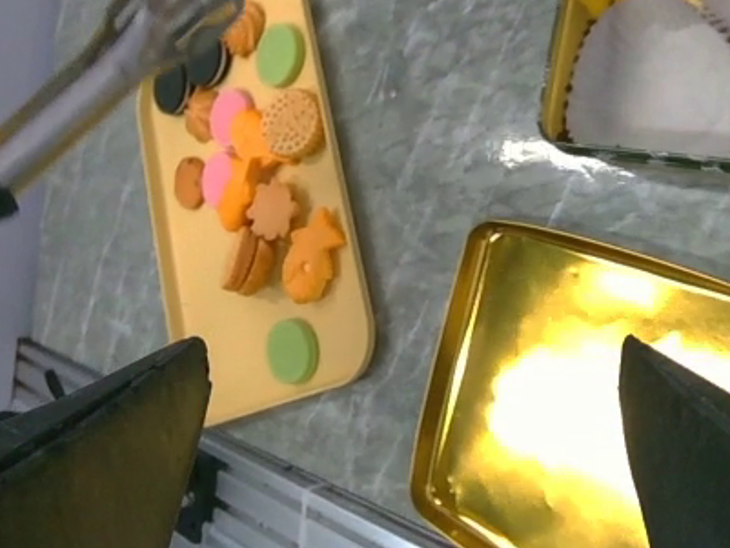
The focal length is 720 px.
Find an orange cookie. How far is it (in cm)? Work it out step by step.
Pixel: (294, 121)
Opposite edges: (293, 90), (293, 159)
Size in the image = 159 - 90 = 69 px
Actual size ~ 4.8 cm
Depth = focal length * actual size / size in the image = 720 * 4.8 / 69 = 50.1 cm
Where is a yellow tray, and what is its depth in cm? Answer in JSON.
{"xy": [519, 461], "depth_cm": 37.7}
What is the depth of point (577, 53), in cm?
32.8
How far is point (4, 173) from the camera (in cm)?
33.6
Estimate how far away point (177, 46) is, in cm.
34.8
